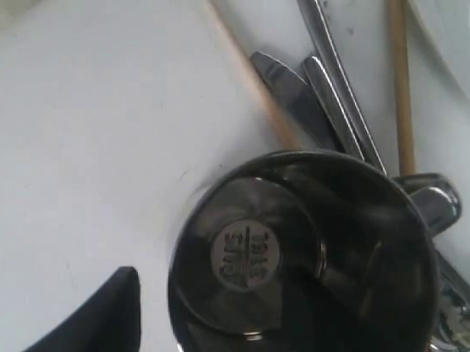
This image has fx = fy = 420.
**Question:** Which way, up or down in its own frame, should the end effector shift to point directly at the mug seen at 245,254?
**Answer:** Down

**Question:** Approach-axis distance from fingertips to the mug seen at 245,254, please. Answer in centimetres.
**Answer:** 7.3 cm

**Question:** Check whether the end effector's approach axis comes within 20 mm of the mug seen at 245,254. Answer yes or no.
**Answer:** No

